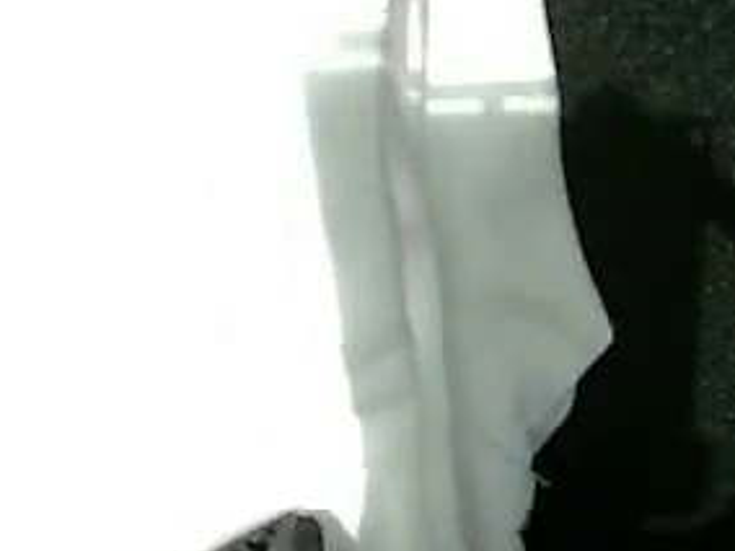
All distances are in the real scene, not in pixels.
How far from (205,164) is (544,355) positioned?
0.04 m

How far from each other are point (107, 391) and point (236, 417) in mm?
16

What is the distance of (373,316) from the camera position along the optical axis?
0.432 ft

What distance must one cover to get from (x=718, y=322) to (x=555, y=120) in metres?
0.04

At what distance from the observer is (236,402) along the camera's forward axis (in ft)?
0.45

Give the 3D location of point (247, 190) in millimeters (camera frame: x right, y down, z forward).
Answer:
(-13, -9, 131)

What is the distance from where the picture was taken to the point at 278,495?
13.8 cm

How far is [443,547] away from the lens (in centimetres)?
13.6

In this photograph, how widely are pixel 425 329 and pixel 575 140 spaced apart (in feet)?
0.10

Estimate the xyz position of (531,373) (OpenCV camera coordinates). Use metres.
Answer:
(0.019, 0.012, 0.137)

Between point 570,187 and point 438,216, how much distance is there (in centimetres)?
1.8

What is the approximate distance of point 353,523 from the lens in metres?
0.14

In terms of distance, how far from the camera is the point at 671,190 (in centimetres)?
14.2

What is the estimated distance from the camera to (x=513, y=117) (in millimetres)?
132

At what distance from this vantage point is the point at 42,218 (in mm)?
133

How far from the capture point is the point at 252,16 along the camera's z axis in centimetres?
13.0

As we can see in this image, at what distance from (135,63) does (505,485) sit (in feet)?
0.21

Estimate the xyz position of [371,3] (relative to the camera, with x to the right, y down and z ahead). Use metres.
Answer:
(0.000, -0.029, 0.129)
